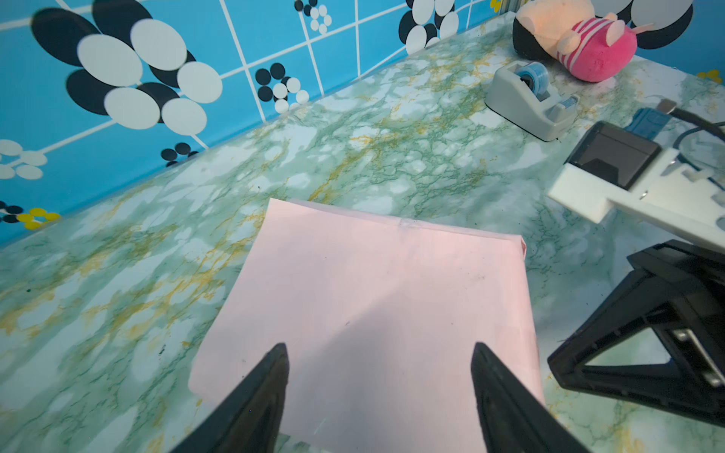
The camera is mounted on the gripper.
Operator: How far does the point at (177, 403) lie from the point of view of this shot?
1. 3.5 centimetres
2. 6.4 centimetres
3. 21.7 centimetres
4. 11.8 centimetres
Robot: 3
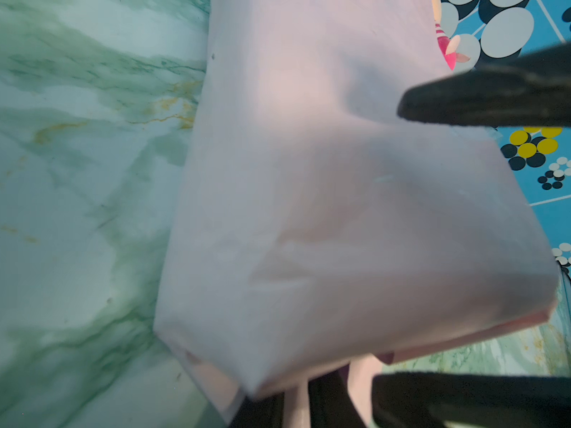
Operator: How far does the point at (139, 113) lie from the point of view of this shot?
1. 11.5 centimetres
2. 7.4 centimetres
Robot: 1
